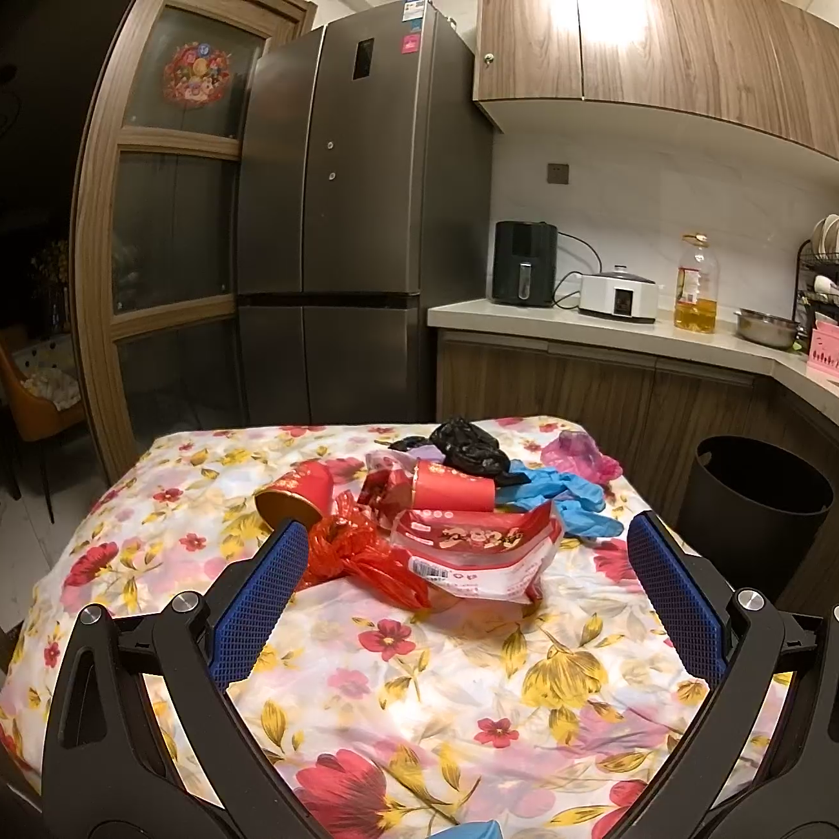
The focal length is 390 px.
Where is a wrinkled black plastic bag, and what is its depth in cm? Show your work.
Pixel: (471, 450)
Edges: (435, 430), (526, 482)
Size in pixels = √((526 - 435)² + (482 - 430)²) = 105 px
Real size ≈ 12.0 cm
Distance = focal length · real size / size in pixels = 390 · 12.0 / 105 = 44.6 cm
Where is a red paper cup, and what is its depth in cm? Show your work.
Pixel: (439, 488)
Edges: (413, 484), (494, 488)
Size in pixels = √((494 - 413)² + (488 - 484)²) = 81 px
Real size ≈ 8.4 cm
Distance = focal length · real size / size in pixels = 390 · 8.4 / 81 = 40.4 cm
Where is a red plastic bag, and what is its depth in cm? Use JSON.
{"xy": [345, 543], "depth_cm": 31.3}
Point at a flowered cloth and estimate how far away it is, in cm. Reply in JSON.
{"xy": [403, 723], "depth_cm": 20.6}
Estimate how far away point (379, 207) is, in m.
0.927
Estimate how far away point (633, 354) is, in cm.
97.7
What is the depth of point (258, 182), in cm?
102.2
